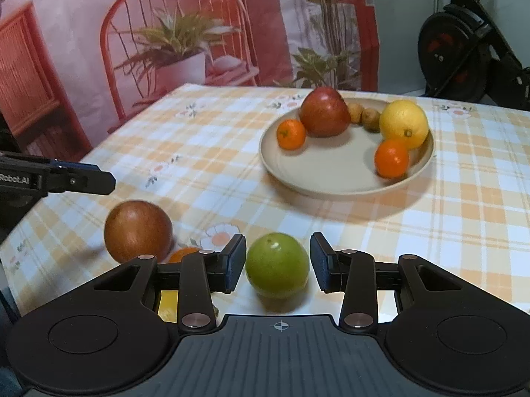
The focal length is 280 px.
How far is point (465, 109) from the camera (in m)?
0.354
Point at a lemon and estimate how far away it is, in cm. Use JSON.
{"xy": [402, 120], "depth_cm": 25.9}
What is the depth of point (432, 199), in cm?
23.4
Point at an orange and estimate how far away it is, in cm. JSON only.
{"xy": [390, 160], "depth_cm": 24.6}
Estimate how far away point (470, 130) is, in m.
0.306
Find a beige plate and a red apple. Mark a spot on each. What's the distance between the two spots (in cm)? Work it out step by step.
Beige plate: at (335, 167), depth ~ 29.4 cm
Red apple: at (324, 115), depth ~ 30.3 cm
Offset across the image ~ 5.9 cm
Depth offset = 30.3 - 29.4 = 0.9 cm
Distance = sqrt(offset across the image**2 + depth offset**2) = sqrt(5.9**2 + 0.9**2) = 6.0 cm
